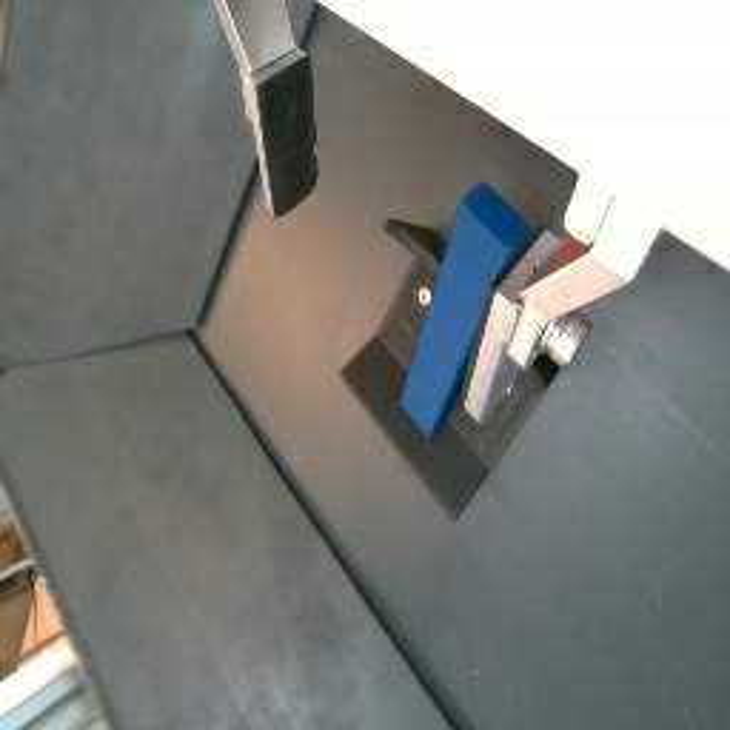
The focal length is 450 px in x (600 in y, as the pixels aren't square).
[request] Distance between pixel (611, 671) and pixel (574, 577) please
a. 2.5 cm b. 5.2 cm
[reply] b
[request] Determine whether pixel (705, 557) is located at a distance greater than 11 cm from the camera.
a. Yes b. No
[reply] a
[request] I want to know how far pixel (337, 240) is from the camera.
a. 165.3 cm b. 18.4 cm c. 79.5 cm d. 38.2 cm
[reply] d
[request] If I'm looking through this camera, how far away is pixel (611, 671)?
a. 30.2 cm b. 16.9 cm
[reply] a
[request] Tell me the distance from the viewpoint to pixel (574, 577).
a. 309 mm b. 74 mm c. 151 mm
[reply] a
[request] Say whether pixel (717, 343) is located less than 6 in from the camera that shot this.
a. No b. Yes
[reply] a
